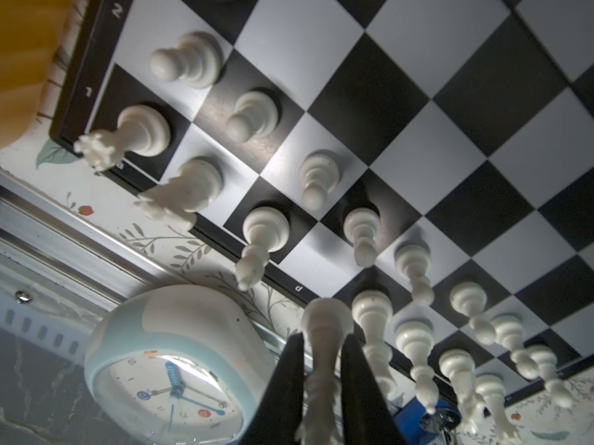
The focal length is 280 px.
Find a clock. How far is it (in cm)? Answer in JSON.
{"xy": [175, 339], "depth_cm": 13.5}
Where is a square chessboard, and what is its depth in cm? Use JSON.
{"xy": [512, 93], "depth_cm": 9.5}
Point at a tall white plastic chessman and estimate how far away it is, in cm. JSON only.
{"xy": [142, 136], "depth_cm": 9.9}
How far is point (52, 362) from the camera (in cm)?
20.7
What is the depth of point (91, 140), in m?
0.083
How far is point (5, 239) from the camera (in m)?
0.165
